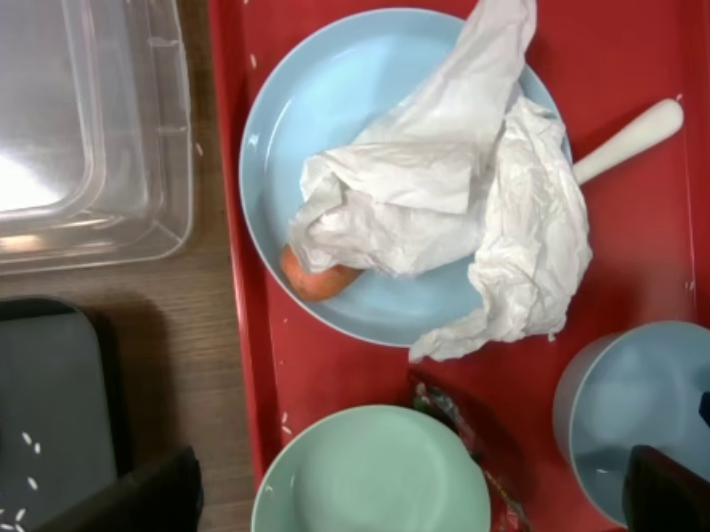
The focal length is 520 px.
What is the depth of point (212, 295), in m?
0.287
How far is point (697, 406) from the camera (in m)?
0.322
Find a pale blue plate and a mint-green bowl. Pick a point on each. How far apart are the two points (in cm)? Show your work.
Pale blue plate: at (355, 69), depth ≈ 28.9 cm
Mint-green bowl: at (372, 507), depth ≈ 30.1 cm
Gap in the image plane ≈ 24.9 cm
Depth gap = 30.1 - 28.9 = 1.2 cm
Distance = √(gap in the image plane² + depth gap²) = √(24.9² + 1.2²) = 24.9 cm
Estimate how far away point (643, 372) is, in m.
0.321
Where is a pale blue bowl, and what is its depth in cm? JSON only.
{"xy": [635, 382], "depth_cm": 32.3}
